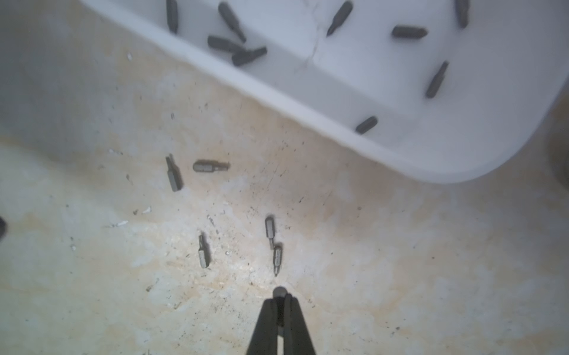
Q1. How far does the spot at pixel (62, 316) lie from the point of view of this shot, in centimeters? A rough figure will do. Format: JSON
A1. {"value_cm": 16}

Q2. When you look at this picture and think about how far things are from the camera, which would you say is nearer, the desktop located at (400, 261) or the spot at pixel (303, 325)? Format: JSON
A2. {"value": "spot at pixel (303, 325)"}

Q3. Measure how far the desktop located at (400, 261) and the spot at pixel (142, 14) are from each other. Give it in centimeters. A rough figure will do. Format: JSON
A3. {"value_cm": 26}

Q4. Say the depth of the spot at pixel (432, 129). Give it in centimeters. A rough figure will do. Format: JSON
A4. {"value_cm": 15}

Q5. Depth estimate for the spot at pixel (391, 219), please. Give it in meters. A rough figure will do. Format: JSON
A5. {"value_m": 0.17}

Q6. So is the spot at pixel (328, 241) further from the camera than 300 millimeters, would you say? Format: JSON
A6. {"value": false}

